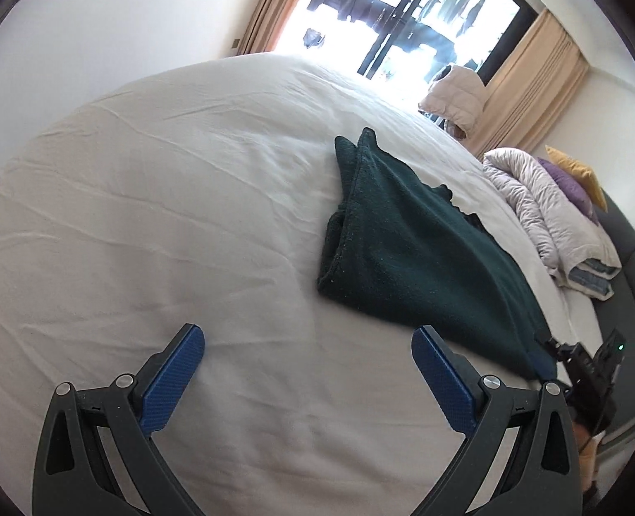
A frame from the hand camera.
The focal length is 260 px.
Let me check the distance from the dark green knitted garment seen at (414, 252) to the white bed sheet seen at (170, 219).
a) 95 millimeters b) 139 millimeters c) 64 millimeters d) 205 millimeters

d

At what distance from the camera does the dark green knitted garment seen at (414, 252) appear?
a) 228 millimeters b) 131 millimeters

a

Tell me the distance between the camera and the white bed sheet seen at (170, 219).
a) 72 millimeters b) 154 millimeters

b

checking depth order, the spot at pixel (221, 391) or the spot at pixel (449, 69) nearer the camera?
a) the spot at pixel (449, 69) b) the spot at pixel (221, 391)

b

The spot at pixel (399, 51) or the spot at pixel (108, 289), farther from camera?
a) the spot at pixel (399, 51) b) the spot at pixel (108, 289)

a

